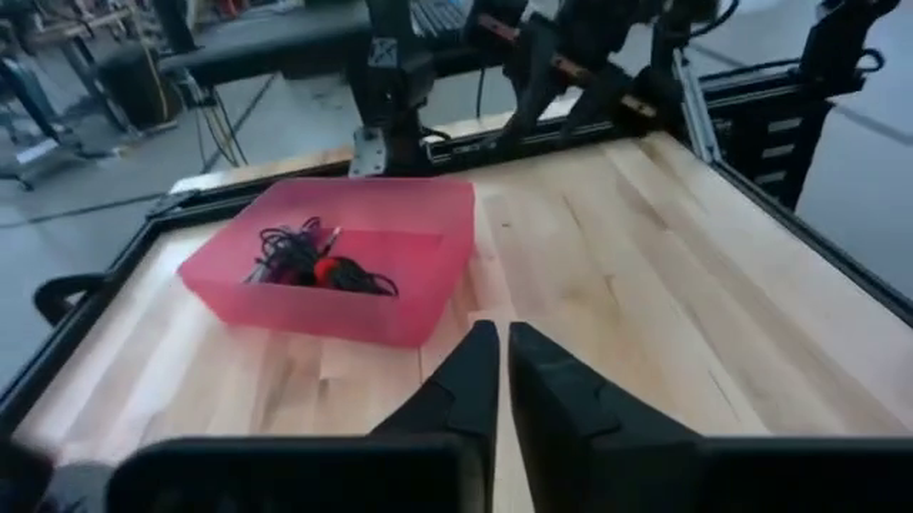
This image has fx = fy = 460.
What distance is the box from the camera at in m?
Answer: 0.528 meters
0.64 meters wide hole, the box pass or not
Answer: Yes
